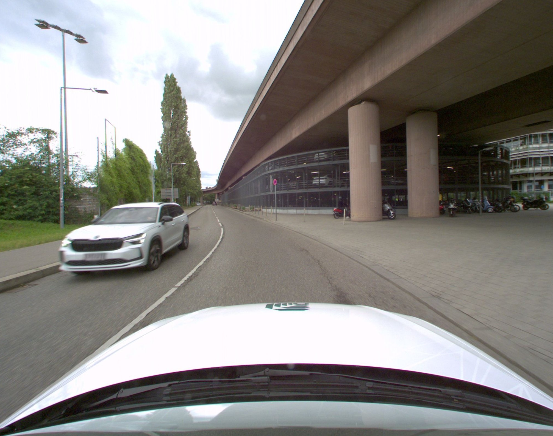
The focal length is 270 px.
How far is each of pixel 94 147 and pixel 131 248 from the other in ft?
51.5

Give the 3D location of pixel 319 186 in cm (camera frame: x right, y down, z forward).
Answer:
(440, -314, 2661)

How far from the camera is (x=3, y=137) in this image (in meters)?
15.6

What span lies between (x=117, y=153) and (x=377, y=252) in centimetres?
2409

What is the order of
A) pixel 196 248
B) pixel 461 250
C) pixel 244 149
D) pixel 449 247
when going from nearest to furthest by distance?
pixel 461 250 → pixel 449 247 → pixel 196 248 → pixel 244 149

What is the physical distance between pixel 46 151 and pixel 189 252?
15.0 metres

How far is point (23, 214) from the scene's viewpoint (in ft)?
49.1

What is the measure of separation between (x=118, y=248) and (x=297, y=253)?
174 inches

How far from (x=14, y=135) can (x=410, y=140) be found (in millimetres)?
24988

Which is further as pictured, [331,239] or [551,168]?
[551,168]

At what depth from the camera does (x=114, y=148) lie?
22.6 meters

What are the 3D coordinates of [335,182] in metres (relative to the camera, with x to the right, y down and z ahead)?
(6.49, -3.88, 28.79)

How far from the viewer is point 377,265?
227 inches

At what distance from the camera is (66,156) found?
17.2 metres

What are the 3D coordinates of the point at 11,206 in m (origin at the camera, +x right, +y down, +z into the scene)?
(-14.48, -0.63, 15.05)

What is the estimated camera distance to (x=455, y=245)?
24.0 feet

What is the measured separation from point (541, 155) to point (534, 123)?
34.0 m

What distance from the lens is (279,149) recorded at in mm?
32688

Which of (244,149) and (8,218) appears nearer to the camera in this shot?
(8,218)

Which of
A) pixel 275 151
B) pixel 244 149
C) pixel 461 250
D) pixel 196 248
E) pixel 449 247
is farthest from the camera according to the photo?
pixel 244 149

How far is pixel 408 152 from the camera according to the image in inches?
731

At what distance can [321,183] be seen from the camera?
89.4ft
